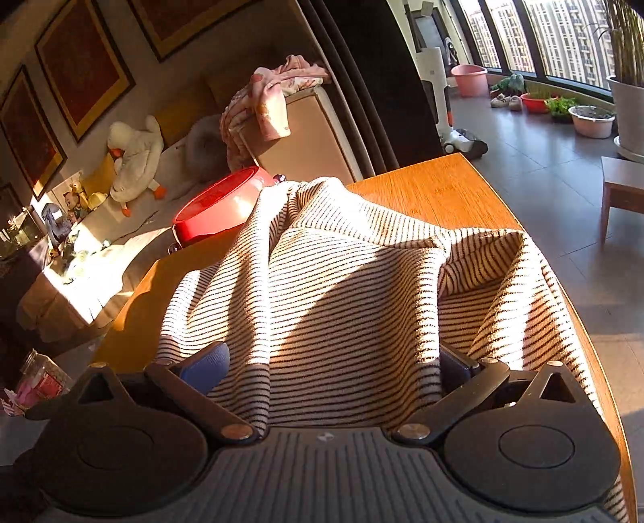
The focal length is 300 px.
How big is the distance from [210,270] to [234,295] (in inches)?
2.52

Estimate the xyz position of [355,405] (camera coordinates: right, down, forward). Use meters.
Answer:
(0.014, 0.063, 0.134)

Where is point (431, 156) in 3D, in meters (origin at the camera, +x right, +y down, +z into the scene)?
(0.479, -0.526, 1.220)

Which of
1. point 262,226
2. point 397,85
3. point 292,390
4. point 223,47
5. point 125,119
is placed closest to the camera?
point 292,390

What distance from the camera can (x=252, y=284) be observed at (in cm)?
19.8

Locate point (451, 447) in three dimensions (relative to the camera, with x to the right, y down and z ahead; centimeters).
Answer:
(2.5, 3.5, 4.9)

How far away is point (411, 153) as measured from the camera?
1174 millimetres

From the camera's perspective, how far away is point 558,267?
0.726 meters

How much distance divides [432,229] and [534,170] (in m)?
1.433

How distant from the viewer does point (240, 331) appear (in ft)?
0.613

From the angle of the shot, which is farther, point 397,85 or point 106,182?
point 106,182

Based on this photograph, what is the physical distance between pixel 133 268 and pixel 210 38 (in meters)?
1.235

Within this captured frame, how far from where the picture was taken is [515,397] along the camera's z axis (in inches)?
2.87

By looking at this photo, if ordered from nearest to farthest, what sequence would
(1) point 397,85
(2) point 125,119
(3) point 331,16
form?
(3) point 331,16, (1) point 397,85, (2) point 125,119

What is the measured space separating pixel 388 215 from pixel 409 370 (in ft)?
0.436

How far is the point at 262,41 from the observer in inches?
45.57

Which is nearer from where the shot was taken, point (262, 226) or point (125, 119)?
point (262, 226)

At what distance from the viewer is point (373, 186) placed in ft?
1.136

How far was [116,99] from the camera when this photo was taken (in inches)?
50.98

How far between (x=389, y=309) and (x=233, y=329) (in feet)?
0.342

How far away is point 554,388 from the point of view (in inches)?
2.62

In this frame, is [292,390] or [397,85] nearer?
[292,390]

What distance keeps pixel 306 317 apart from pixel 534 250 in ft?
0.449
